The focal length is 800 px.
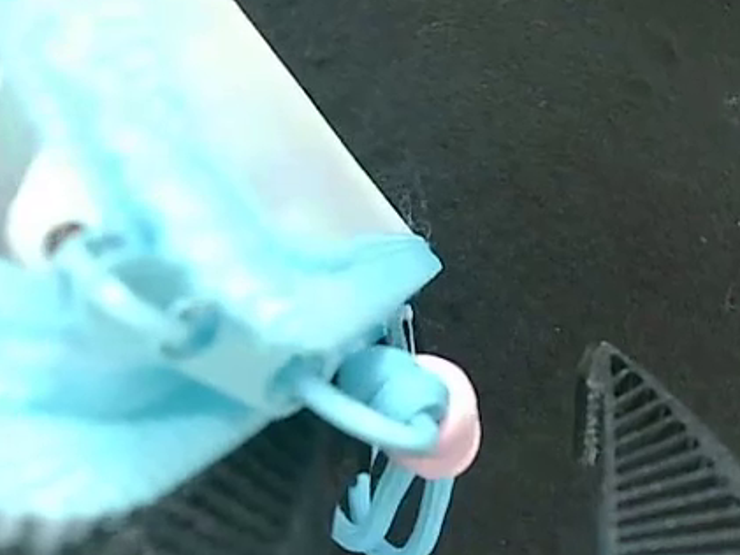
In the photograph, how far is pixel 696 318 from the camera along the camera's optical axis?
0.260 m

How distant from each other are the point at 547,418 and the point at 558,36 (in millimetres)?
144

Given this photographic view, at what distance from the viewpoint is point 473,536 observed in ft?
0.740

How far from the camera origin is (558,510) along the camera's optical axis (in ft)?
0.760

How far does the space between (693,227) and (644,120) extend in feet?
0.145

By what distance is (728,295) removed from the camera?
0.265m

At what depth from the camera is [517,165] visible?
0.269 m

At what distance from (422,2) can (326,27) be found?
3.8 cm

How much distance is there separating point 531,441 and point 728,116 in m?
0.151

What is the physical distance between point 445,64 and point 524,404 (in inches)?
4.81

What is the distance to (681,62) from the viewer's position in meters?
0.299

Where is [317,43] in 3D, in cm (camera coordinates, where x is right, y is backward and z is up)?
(-1.8, -27.4, 8.0)

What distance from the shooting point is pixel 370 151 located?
26.2cm

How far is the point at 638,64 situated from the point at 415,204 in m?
0.110

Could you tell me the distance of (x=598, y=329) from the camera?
253mm

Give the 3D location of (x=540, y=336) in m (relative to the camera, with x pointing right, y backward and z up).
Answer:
(0.054, -0.249, -0.019)

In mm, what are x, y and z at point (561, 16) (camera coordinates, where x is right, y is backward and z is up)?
(72, -296, 99)

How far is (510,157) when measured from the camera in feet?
0.886
